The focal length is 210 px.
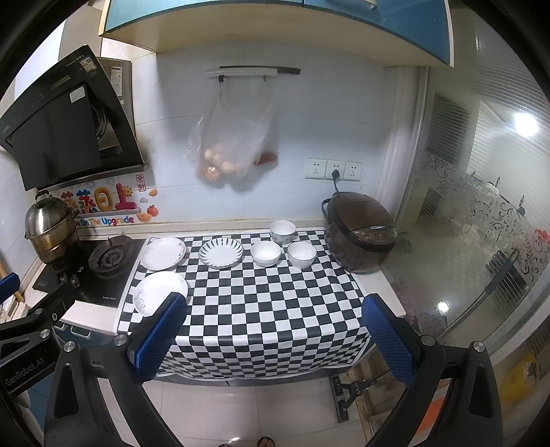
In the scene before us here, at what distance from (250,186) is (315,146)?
327 mm

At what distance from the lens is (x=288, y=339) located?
1.848ft

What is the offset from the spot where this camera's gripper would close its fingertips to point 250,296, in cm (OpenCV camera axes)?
(-8.2, 17.4, 55.3)

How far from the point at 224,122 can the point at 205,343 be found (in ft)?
2.421

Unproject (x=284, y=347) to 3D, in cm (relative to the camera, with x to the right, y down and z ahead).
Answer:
(2.8, 35.0, 58.3)

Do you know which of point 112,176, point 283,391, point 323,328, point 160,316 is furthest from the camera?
point 283,391

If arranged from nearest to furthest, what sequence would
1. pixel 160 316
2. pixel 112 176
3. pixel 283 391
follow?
pixel 160 316 → pixel 112 176 → pixel 283 391

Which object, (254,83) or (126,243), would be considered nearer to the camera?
(254,83)

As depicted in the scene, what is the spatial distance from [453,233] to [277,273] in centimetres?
67.5

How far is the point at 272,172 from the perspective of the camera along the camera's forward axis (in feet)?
2.833

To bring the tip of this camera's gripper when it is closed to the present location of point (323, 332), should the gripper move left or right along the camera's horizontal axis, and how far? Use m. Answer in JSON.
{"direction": "right", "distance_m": 0.147}

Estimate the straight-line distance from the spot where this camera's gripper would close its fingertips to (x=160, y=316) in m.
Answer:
0.071

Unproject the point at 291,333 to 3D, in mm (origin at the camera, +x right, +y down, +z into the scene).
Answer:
(49, 297, 576)

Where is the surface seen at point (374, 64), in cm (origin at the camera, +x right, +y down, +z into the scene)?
(41.6, -70.5, 59.6)

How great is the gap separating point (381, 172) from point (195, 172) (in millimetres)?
852

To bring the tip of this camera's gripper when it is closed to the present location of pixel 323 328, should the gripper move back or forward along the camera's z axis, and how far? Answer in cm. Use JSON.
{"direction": "forward", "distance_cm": 46.0}

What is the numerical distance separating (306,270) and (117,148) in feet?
2.939

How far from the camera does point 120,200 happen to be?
0.826 metres

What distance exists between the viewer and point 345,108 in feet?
2.356

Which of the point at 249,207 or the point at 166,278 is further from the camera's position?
the point at 249,207

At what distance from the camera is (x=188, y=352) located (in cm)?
55.4

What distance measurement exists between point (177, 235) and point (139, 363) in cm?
96.2

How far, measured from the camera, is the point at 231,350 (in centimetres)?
56.4

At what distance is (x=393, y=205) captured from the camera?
83.0cm

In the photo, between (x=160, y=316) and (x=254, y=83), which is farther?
(x=254, y=83)

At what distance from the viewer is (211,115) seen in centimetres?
66.0

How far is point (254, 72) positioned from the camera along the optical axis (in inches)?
23.00
